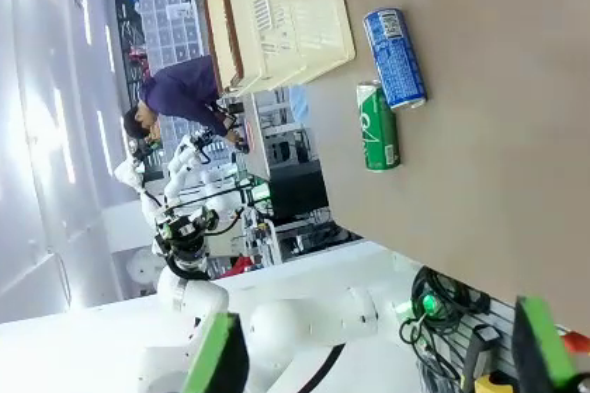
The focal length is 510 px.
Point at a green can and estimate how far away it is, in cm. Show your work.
Position in the image: (382, 155)
Opposite edges: (372, 82), (383, 170)
Size in pixels = sqrt((383 - 372)^2 + (170 - 82)^2) = 89 px
Real size ≈ 12.9 cm
Depth = focal length * real size / size in pixels = 510 * 12.9 / 89 = 73.9 cm
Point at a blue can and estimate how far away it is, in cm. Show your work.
Position in the image: (385, 24)
Opposite edges: (380, 8), (409, 107)
Size in pixels = sqrt((409 - 380)^2 + (107 - 8)^2) = 103 px
Real size ≈ 13.3 cm
Depth = focal length * real size / size in pixels = 510 * 13.3 / 103 = 65.9 cm
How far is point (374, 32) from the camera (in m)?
0.642
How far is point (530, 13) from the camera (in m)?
0.405
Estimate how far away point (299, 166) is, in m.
3.461
